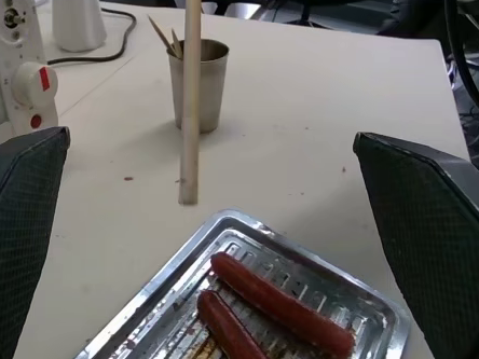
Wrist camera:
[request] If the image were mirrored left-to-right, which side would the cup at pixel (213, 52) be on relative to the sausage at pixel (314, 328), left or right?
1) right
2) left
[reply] 1) right
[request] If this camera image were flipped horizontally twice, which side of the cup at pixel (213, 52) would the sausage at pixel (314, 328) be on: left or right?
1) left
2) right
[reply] 2) right
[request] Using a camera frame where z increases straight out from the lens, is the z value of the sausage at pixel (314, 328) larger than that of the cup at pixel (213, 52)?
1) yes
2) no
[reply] 2) no
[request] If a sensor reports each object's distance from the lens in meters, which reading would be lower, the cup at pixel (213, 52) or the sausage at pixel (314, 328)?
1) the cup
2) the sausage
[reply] 2) the sausage
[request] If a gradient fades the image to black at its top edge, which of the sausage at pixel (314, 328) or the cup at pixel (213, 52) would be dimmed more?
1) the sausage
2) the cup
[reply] 2) the cup
